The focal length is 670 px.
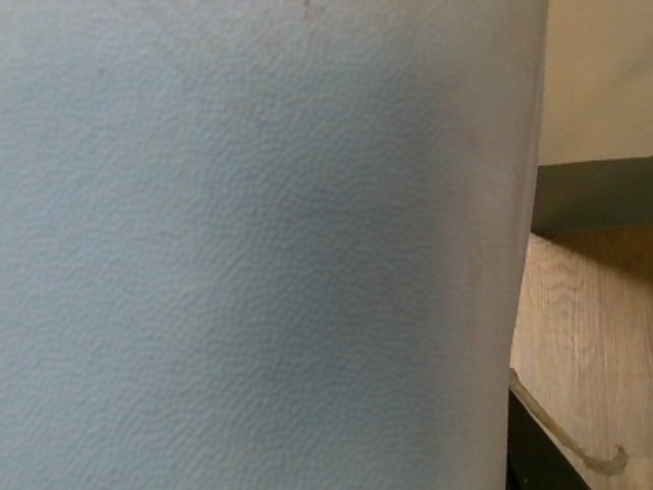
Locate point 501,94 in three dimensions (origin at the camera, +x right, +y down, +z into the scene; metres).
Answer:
(0.018, -0.015, 0.067)

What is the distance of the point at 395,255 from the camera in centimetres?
6.1

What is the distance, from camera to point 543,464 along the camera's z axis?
0.07m

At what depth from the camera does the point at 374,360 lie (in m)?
0.06

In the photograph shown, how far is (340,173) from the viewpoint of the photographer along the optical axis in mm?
59

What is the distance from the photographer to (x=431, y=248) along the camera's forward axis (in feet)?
0.20

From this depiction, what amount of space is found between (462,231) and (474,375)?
0.049 feet

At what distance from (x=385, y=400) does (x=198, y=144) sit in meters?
0.03

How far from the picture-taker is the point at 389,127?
0.06 meters

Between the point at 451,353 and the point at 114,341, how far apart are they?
1.21 inches

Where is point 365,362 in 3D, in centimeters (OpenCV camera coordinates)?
(0.4, 1.1, 6.0)

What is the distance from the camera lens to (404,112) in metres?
0.06

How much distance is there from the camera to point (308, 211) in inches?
2.32

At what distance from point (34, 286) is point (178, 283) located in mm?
13

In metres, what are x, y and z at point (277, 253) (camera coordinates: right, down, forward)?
(-0.004, 0.001, 0.058)

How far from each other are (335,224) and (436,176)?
1.1cm

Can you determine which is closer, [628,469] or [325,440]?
[325,440]

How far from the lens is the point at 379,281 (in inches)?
2.37

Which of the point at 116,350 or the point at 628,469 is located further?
the point at 628,469

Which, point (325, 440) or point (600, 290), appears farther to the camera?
point (600, 290)
